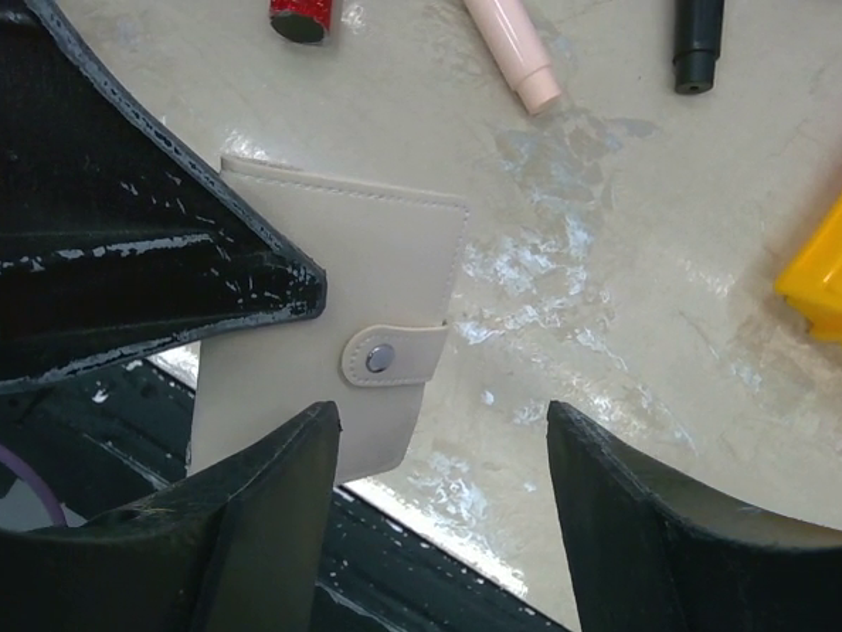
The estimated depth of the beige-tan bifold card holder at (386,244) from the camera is 16.0 centimeters.
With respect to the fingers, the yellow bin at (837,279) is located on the right.
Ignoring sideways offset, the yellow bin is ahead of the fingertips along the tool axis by 18.5 centimeters.
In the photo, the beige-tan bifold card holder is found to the left of the gripper.
